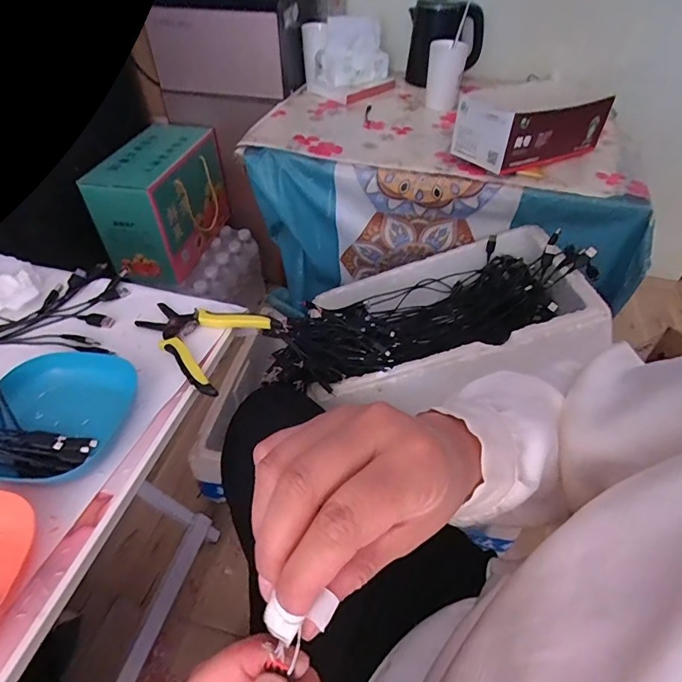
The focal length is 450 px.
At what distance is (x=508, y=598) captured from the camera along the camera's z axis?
0.25 metres

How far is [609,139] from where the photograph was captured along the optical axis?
2.908 ft

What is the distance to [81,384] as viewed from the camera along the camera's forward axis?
451mm

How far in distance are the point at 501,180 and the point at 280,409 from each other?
21.05 inches

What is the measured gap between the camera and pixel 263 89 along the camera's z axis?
100.3 centimetres

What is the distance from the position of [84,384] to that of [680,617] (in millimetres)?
482

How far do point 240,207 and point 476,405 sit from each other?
3.492 ft

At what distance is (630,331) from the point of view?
1.44 meters

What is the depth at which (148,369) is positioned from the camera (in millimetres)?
483

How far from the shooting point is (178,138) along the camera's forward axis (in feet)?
3.28

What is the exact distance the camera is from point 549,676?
8.21 inches

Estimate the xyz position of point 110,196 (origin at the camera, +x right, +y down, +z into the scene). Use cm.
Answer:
(-45.6, -28.6, 89.3)

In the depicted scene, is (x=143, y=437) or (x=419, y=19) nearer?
(x=143, y=437)

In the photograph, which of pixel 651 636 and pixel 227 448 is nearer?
pixel 651 636

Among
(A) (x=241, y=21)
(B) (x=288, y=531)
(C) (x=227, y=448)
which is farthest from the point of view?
(A) (x=241, y=21)

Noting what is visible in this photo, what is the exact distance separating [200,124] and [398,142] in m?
0.50

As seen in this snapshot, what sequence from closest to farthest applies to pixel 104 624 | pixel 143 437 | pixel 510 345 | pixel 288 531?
pixel 288 531
pixel 143 437
pixel 510 345
pixel 104 624

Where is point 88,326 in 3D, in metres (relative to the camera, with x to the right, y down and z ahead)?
(-0.297, -0.017, 0.530)

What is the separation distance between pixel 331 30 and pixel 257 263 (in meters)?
0.56

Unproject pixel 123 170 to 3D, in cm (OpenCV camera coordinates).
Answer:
(-44.3, -34.7, 91.8)

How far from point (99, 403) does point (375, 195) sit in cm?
57.3

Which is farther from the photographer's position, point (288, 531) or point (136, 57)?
point (136, 57)

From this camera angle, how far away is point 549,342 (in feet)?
2.00
